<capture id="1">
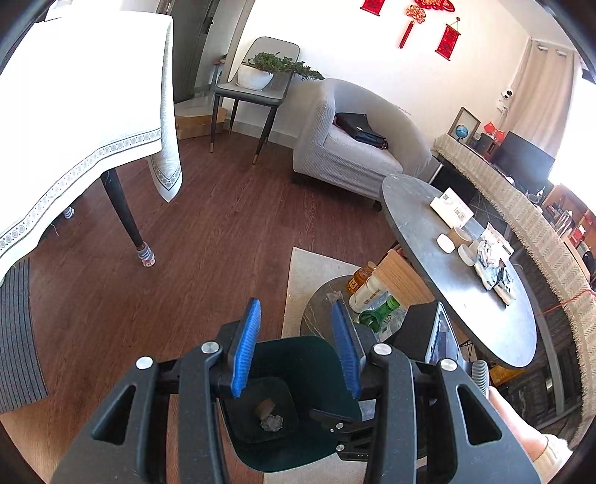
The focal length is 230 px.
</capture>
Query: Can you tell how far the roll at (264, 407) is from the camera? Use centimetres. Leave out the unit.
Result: 46.3
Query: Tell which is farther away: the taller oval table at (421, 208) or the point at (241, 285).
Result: point at (241, 285)
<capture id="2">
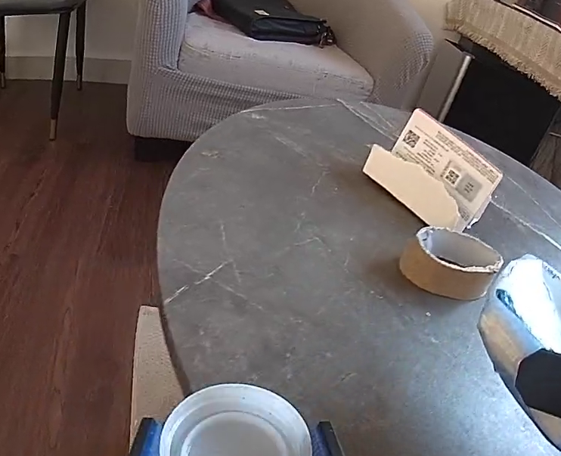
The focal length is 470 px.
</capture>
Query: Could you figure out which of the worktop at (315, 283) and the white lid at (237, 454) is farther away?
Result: worktop
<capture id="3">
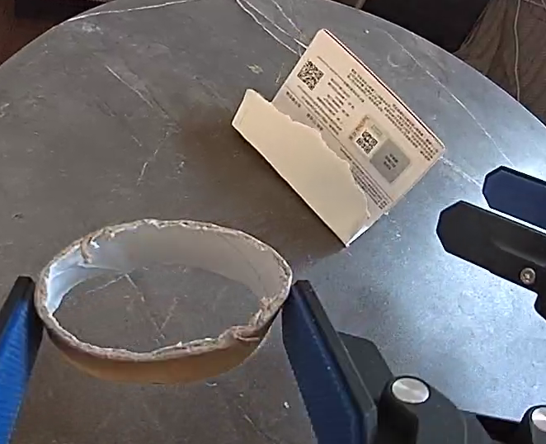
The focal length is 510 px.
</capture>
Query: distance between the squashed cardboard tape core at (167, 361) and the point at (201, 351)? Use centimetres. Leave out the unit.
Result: 0.8
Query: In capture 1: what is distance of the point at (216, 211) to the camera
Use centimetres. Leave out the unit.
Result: 95.1
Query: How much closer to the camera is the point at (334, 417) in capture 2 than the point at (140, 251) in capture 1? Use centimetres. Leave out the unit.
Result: 44.1
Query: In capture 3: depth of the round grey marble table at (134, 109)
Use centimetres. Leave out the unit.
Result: 21.0
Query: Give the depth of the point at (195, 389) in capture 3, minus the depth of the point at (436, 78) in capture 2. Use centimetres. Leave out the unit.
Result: -147.6
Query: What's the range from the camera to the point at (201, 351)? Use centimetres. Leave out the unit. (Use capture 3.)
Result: 10.7
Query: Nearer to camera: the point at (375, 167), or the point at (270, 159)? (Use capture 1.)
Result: point at (375, 167)
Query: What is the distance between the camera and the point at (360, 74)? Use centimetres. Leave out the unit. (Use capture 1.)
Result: 127.9
